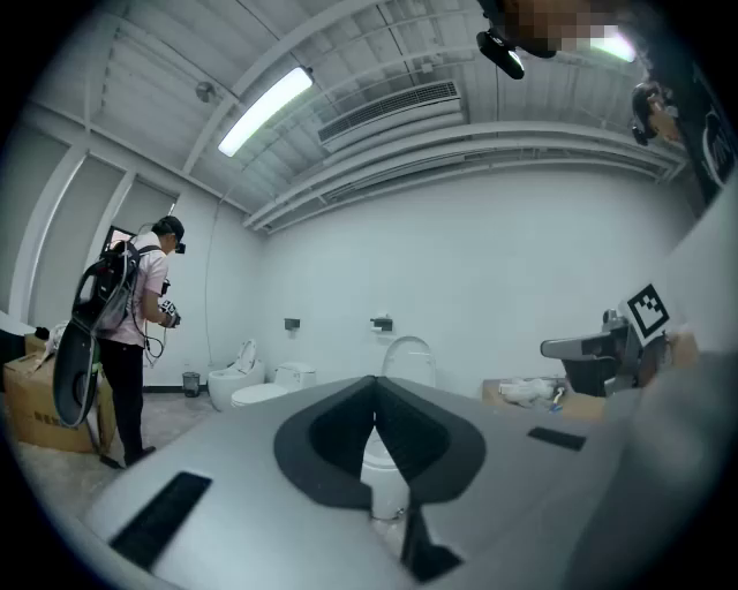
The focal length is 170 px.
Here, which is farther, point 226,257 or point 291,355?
point 226,257

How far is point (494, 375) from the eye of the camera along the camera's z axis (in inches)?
40.31

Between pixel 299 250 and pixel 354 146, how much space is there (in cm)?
144.1

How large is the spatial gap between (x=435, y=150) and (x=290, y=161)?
163.3cm

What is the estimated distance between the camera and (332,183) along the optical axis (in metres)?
1.690

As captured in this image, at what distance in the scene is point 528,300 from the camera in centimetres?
101.6

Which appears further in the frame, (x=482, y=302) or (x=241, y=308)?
(x=241, y=308)

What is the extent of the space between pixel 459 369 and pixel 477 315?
0.421 meters

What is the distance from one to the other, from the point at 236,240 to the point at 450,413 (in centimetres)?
316.3

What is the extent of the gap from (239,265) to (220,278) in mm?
351

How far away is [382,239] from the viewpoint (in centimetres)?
167.7

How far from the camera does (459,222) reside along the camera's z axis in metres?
1.369

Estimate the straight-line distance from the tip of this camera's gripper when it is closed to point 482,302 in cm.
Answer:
133.3

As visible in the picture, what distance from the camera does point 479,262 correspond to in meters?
1.236

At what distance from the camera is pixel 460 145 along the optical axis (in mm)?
1154

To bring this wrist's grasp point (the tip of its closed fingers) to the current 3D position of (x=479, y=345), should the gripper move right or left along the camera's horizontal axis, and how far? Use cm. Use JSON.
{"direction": "right", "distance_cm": 76.1}

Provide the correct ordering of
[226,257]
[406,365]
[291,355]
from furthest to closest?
[226,257]
[291,355]
[406,365]

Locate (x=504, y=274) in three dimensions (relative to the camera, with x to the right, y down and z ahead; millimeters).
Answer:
(997, -145, 1132)

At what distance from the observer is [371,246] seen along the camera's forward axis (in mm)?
1711

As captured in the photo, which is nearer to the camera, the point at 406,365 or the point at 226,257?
the point at 406,365

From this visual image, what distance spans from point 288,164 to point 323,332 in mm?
2037

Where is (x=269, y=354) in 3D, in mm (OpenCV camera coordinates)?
(-1374, 807, 2060)

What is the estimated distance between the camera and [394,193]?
174.5 cm

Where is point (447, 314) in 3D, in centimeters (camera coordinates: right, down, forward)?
(57.7, 15.4, 126.8)

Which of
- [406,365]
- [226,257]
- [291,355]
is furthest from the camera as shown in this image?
[226,257]

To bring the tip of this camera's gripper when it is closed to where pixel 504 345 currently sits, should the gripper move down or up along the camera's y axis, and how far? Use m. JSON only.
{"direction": "down", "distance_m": 0.310}

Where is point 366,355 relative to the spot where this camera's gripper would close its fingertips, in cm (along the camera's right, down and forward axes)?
(-6.4, 49.0, 137.5)
